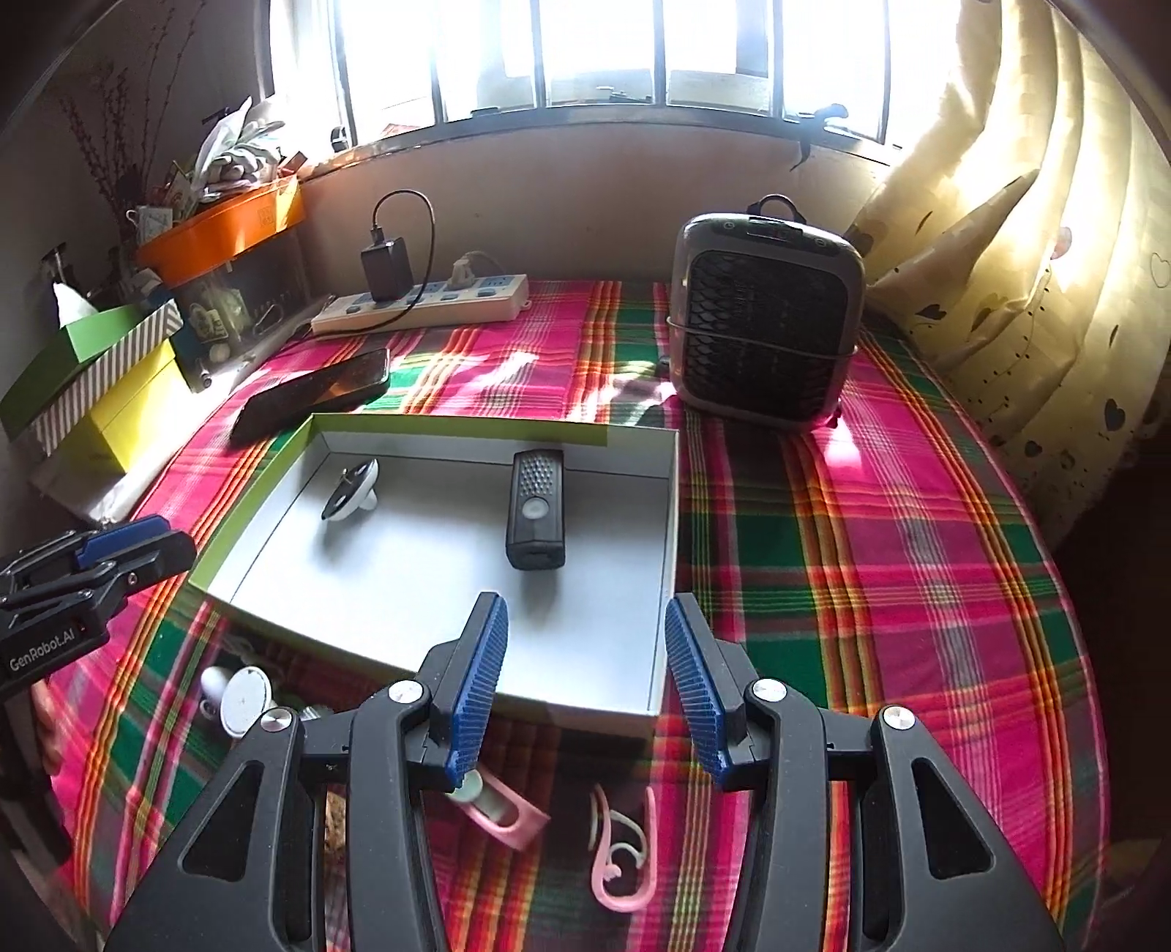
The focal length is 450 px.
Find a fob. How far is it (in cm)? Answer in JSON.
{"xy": [534, 543], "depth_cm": 20.0}
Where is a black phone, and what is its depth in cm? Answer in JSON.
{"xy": [356, 381], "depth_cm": 34.0}
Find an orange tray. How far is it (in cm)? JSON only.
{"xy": [262, 216], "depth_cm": 38.9}
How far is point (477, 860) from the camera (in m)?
0.124
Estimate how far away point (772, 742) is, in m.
0.064
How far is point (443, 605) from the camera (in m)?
0.204
